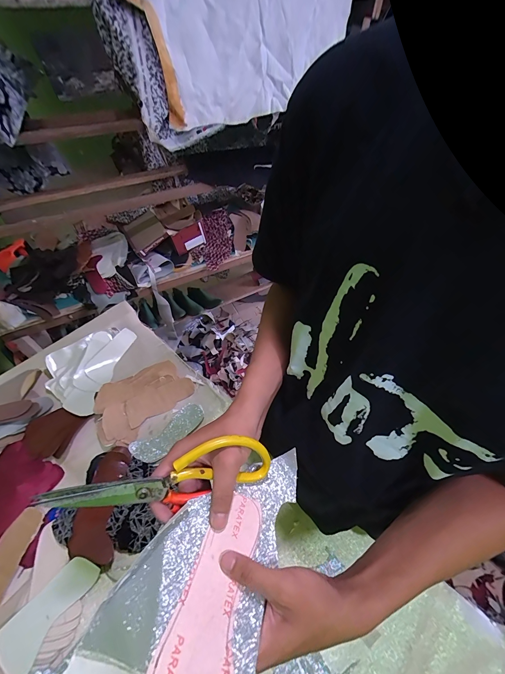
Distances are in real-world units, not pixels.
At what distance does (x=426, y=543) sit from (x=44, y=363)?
35.01 inches

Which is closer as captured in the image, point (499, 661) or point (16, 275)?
point (499, 661)

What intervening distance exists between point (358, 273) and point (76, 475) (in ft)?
2.272

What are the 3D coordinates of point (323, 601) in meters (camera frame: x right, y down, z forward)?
(0.061, 0.224, 0.221)

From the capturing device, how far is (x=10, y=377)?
2.401 feet

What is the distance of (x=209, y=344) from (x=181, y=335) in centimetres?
20.4

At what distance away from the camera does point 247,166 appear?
1.210m

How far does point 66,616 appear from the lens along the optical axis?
0.461 m

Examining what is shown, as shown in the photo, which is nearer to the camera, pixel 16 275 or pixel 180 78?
pixel 180 78

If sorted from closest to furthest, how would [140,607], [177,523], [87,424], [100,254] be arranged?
[140,607] → [177,523] → [87,424] → [100,254]

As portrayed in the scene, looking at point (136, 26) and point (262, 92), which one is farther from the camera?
point (262, 92)

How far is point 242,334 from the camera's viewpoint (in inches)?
69.64

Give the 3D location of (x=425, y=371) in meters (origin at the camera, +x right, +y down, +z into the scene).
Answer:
(0.139, 0.029, 0.215)

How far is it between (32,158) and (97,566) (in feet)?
3.631

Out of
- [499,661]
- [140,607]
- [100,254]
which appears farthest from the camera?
[100,254]

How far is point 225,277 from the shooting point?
6.299 feet

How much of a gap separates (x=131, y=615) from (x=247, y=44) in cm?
121.3

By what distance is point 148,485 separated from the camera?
0.889 ft

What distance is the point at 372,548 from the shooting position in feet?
0.925

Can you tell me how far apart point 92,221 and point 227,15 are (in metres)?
0.812

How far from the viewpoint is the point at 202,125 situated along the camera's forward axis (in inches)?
37.12

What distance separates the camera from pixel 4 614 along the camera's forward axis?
1.536 ft

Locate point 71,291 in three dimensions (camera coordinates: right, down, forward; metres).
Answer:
(-0.648, -0.154, 1.080)
